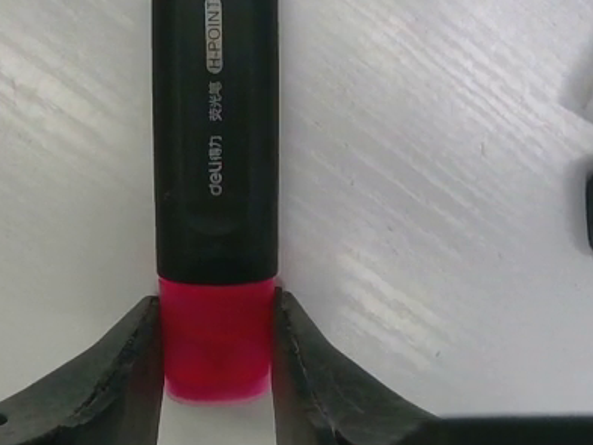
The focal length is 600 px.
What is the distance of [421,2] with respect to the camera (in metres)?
0.127

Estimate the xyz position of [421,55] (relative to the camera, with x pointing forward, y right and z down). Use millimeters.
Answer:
(131, 27, -36)

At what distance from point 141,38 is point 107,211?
41 mm

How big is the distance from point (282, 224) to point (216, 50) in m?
0.046

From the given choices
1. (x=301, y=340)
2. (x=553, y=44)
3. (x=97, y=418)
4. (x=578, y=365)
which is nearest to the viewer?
(x=97, y=418)

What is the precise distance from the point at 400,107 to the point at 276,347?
0.195ft

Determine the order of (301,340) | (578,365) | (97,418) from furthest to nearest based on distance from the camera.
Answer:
(578,365) > (301,340) > (97,418)

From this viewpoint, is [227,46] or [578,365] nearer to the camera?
[227,46]

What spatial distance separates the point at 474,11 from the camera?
0.422ft

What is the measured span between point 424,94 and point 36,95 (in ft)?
0.281

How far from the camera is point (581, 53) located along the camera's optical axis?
0.134 meters

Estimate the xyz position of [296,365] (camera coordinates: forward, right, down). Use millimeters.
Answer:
(97, 0, 23)

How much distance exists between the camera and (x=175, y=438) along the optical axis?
0.538 feet

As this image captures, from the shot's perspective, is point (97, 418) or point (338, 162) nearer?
point (97, 418)

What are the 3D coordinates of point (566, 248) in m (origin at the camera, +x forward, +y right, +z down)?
(0.151, 0.065, 0.006)

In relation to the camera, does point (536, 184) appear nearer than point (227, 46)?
No

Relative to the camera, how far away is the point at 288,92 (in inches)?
5.19

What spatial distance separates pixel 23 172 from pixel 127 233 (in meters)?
0.028

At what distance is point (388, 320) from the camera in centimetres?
15.5

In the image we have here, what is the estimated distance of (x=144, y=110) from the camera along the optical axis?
0.428 ft

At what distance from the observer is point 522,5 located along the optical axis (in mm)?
129

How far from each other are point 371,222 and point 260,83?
0.152 feet

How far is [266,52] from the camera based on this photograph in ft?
0.380
